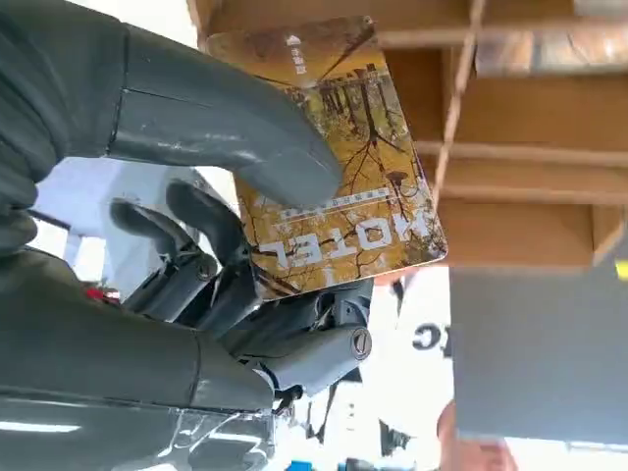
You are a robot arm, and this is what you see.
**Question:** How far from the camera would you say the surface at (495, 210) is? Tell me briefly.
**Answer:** Roughly 27.7 centimeters.

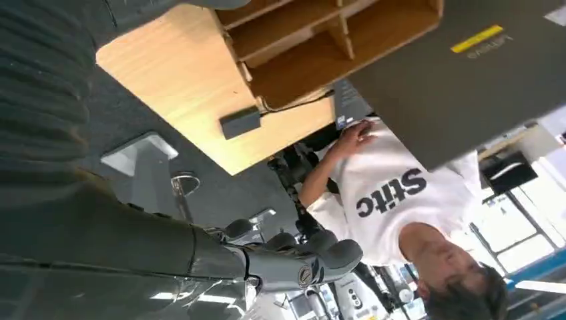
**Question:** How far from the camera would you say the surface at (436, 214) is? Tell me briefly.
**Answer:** Roughly 68.3 centimeters.

